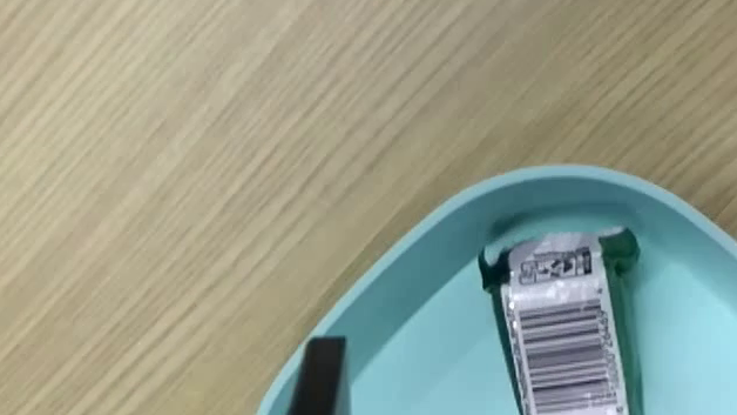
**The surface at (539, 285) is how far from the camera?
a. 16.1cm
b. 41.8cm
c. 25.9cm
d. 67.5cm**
c

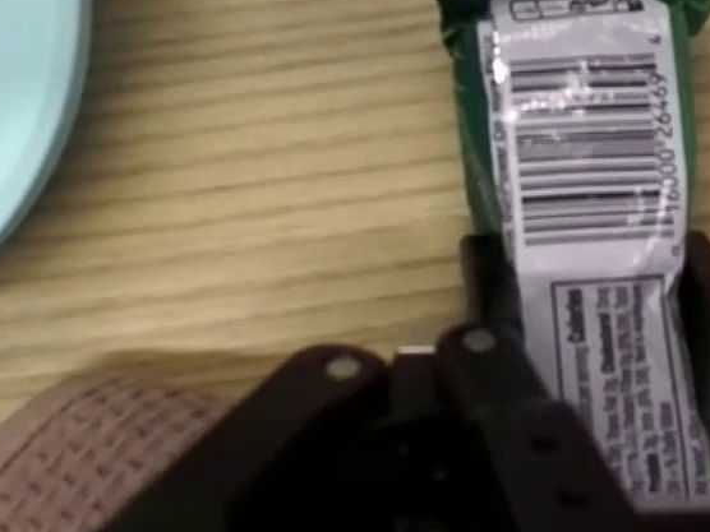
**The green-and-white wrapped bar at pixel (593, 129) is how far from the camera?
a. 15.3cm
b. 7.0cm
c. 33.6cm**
a

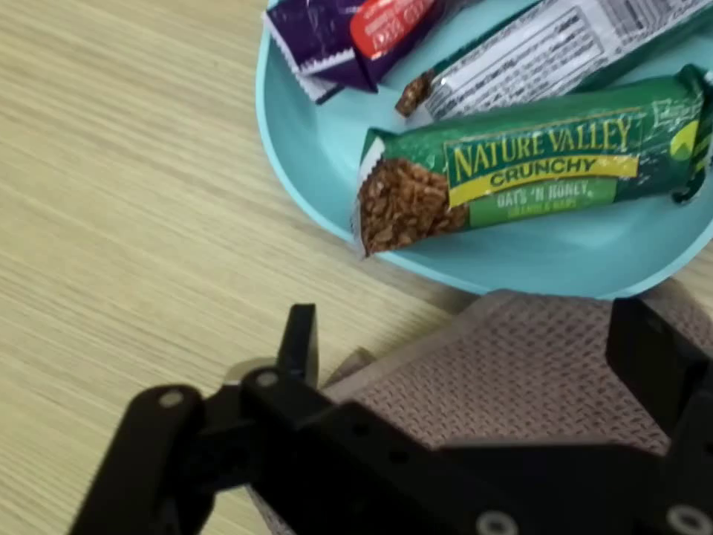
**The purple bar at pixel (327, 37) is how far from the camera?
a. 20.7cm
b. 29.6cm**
a

